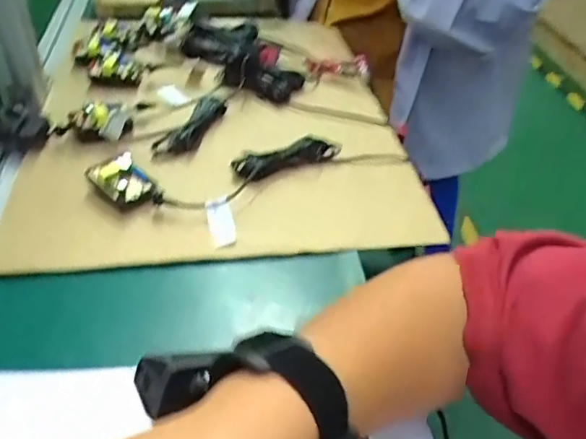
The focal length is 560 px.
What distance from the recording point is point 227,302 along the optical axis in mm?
419

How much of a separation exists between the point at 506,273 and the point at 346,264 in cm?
18.0

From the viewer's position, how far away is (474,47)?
819 millimetres

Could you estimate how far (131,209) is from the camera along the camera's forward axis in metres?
0.486

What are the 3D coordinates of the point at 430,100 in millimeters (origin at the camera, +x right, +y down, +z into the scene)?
(249, -215, 1018)

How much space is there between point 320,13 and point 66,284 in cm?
74.6

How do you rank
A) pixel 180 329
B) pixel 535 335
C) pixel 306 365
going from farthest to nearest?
pixel 180 329 → pixel 535 335 → pixel 306 365

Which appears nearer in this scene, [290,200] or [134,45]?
[290,200]

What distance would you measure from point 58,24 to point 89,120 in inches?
14.24

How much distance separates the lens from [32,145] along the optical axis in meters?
0.560

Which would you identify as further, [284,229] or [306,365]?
[284,229]

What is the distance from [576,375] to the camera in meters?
0.244

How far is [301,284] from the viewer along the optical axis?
0.438 metres

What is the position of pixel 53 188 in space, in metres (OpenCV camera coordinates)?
(-0.217, -0.028, 0.511)

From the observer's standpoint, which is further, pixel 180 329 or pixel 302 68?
pixel 302 68

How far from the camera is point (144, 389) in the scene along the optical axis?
274mm

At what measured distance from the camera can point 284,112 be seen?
62.9 centimetres

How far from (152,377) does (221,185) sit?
288 millimetres

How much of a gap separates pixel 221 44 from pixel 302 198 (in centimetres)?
28.8

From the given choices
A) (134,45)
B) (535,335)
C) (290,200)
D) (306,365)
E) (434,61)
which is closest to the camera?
(306,365)

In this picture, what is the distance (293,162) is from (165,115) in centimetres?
18.0

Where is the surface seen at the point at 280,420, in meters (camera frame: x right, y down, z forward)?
(-0.005, 0.077, 0.215)

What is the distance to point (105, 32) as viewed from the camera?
73.1 centimetres
